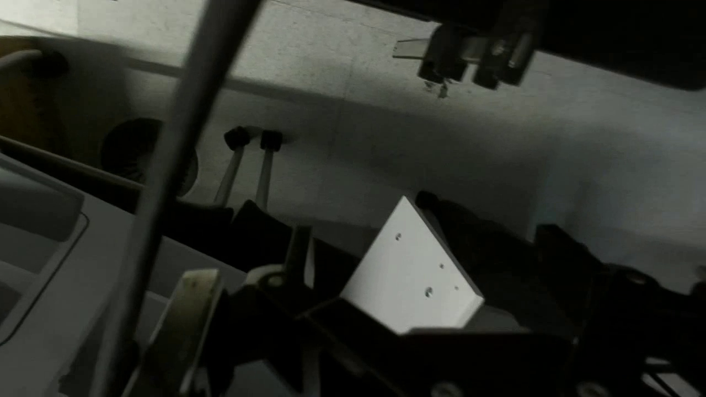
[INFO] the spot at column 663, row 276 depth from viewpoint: 141 centimetres
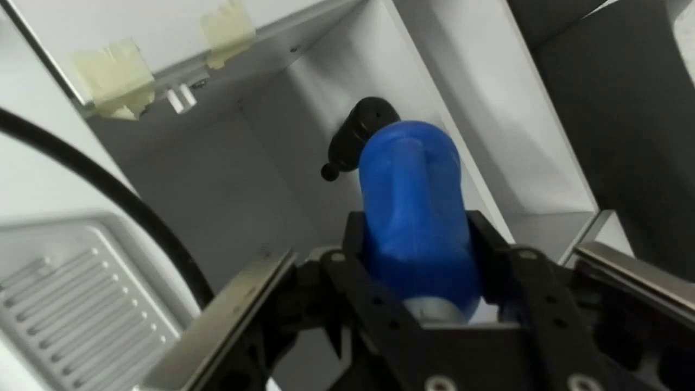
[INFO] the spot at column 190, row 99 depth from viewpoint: 19 centimetres
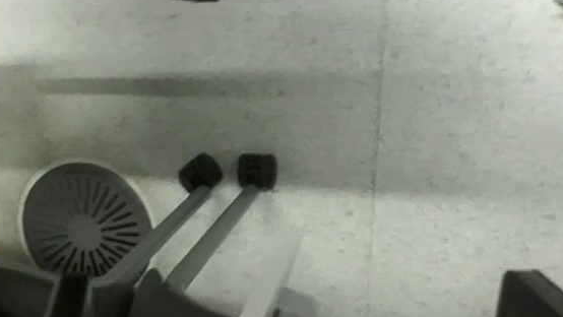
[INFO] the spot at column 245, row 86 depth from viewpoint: 109 centimetres
